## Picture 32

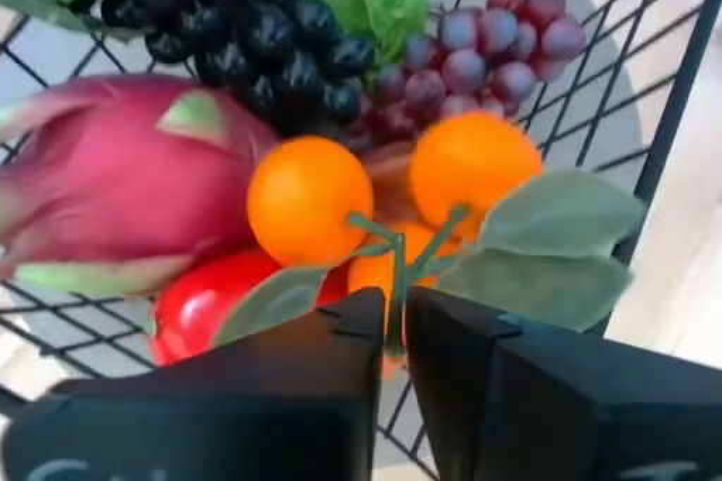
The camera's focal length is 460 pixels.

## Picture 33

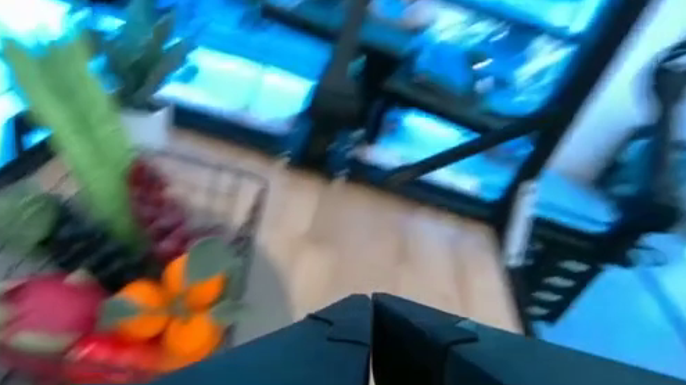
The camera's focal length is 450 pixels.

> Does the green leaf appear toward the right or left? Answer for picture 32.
Right
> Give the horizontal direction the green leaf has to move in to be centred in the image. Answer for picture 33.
Right
